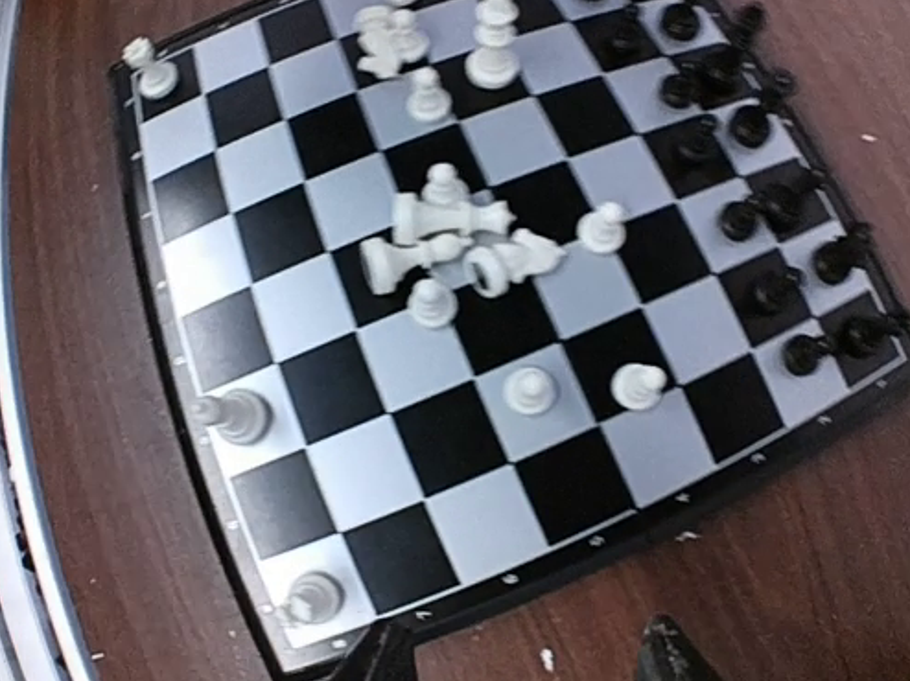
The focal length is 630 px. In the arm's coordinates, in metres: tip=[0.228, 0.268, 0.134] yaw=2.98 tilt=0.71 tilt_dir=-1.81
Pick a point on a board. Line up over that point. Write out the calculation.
Board: at (396, 481)
Where the gripper would land: (504, 570)
Offset right in the picture ≈ -0.036 m
Offset up in the picture ≈ 0.031 m
Picture right, in the arm's axes = (cos(yaw), sin(yaw)) = (cos(2.98), sin(2.98)) = (-0.987, 0.161)
Picture up, in the arm's axes = (-sin(yaw), cos(yaw)) = (-0.161, -0.987)
Move = offset right × picture right + offset up × picture up = -0.036 × (-0.987, 0.161) + 0.031 × (-0.161, -0.987) = (0.031, -0.036) m
Goal = tip + move = (0.228, 0.268) + (0.031, -0.036) = (0.259, 0.232) m
Distance to move = √(0.031² + (-0.036)²) = 0.048 m
Lined up already (within 0.02 m)? 0.048 ≥ 0.02, so no
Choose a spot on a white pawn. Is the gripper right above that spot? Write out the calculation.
White pawn: at (159, 76)
Where the gripper would land: (504, 570)
Offset right in the picture ≈ -0.150 m
Offset up in the picture ≈ 0.192 m
Picture right, in the arm's axes = (cos(yaw), sin(yaw)) = (cos(2.98), sin(2.98)) = (-0.987, 0.161)
Picture up, in the arm's axes = (-sin(yaw), cos(yaw)) = (-0.161, -0.987)
Move = offset right × picture right + offset up × picture up = -0.150 × (-0.987, 0.161) + 0.192 × (-0.161, -0.987) = (0.117, -0.214) m
Goal = tip + move = (0.228, 0.268) + (0.117, -0.214) = (0.345, 0.054) m
Distance to move = √(0.117² + (-0.214)²) = 0.244 m
Lined up (within 0.02 m)? 0.244 ≥ 0.02, so no
